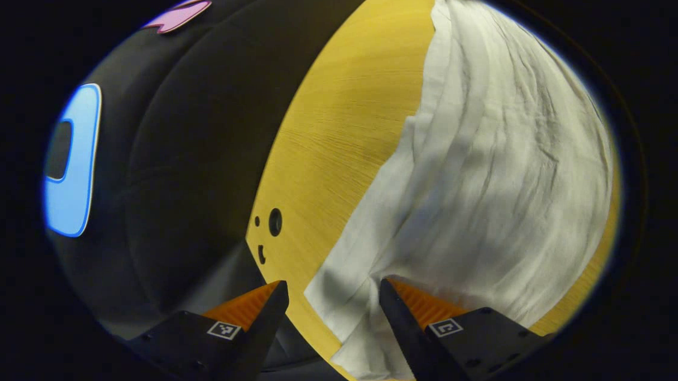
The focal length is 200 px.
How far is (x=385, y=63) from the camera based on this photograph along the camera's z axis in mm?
211

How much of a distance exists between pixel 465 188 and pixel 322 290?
0.20m

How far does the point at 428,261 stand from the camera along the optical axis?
13.1 centimetres

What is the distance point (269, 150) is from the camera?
41.1cm

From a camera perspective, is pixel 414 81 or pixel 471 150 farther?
pixel 414 81

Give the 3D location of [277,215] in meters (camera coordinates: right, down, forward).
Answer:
(-0.112, 0.051, 0.336)

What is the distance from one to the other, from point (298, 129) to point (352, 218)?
0.771ft

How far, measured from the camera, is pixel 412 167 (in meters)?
0.16

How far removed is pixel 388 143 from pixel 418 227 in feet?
0.34

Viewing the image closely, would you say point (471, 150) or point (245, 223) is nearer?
point (471, 150)

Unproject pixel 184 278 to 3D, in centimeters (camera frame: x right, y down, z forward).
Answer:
(-37.3, 23.7, 30.3)

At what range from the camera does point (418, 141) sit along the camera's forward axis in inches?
6.22

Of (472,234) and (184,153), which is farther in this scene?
(184,153)

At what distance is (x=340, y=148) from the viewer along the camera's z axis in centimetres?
24.3

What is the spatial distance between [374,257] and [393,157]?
4.35 inches

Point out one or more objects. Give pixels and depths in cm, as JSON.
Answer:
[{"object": "yellow wood-grain table", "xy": [345, 129], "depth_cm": 24.4}, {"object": "plain hemmed cuff", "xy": [345, 315], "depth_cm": 17.3}]

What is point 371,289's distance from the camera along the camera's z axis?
160 millimetres

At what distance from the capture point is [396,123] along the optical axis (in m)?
0.19
